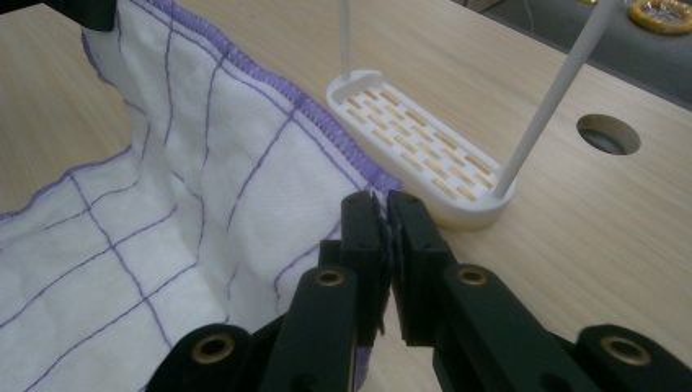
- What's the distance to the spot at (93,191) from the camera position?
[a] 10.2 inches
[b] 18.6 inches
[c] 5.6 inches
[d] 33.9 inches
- [a]
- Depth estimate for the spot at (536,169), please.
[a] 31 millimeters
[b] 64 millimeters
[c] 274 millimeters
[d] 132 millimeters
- [c]
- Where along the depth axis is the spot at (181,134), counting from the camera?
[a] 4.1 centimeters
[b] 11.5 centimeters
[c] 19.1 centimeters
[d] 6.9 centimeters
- [c]
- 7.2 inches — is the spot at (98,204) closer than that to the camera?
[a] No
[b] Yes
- [a]
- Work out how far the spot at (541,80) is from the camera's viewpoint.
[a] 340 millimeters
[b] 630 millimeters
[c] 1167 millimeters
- [a]
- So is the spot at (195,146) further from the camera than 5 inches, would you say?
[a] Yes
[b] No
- [a]
